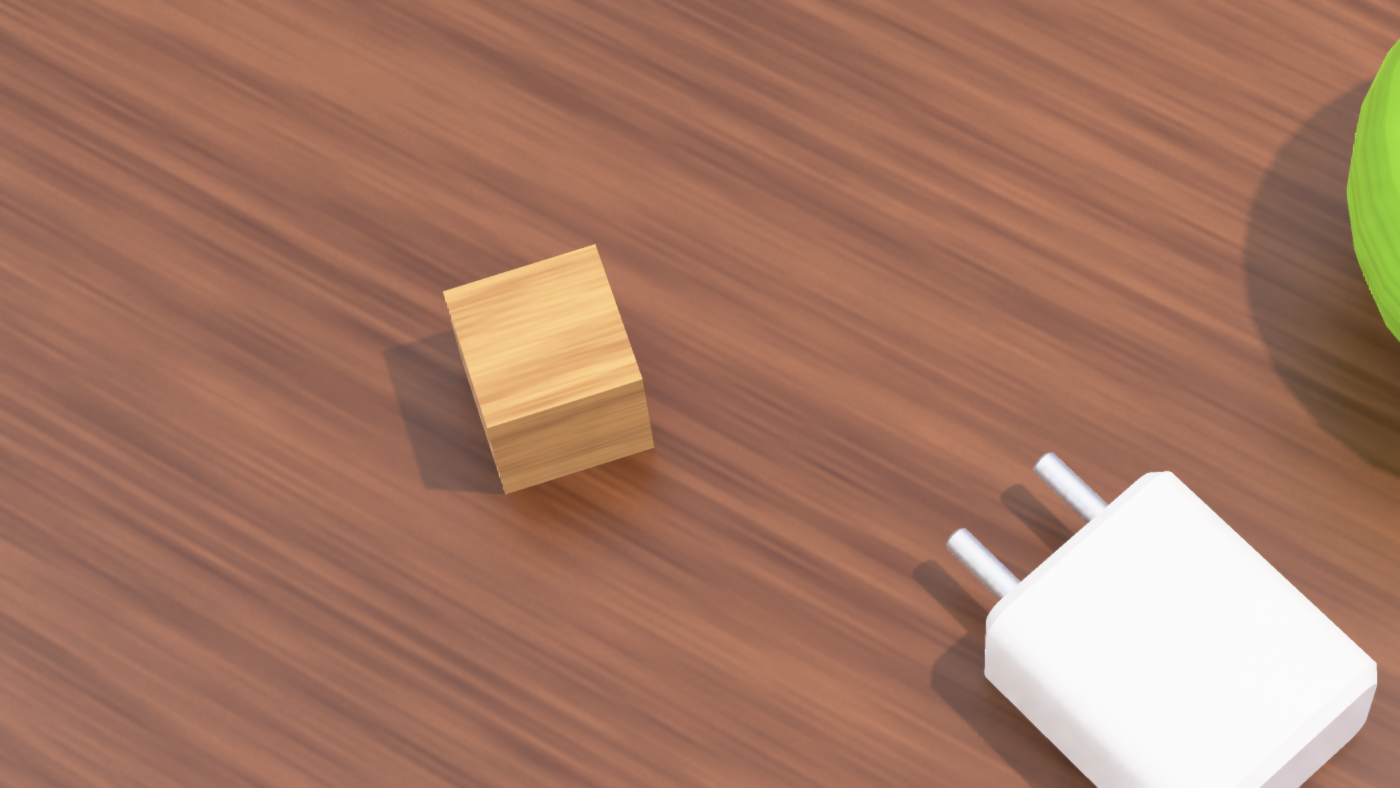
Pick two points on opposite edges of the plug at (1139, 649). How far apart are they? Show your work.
Physical size: about 4.2 cm
Endpoints: (1052, 742), (1242, 539)
Apparent size = sqrt((1242 - 1052)^2 + (742 - 539)^2) = 278 px
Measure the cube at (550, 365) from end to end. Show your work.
Physical size: about 3.5 cm
Endpoints: (520, 268), (583, 469)
Apparent size = sqrt((583 - 520)^2 + (469 - 268)^2) = 211 px
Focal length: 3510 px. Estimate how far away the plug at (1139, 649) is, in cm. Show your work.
Distance from the camera = focal length * physical size / apparent size = 3510 * 4.2 / 278 = 53.0 cm
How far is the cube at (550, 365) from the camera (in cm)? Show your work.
Distance from the camera = focal length * physical size / apparent size = 3510 * 3.5 / 211 = 58.2 cm
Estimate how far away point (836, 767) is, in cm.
54.7
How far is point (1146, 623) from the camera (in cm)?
52.7
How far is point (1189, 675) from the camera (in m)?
0.523
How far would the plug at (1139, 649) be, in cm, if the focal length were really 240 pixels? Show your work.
Distance from the camera = focal length * physical size / apparent size = 240 * 4.2 / 278 = 3.6 cm
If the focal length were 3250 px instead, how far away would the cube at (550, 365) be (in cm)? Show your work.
Distance from the camera = focal length * physical size / apparent size = 3250 * 3.5 / 211 = 53.9 cm
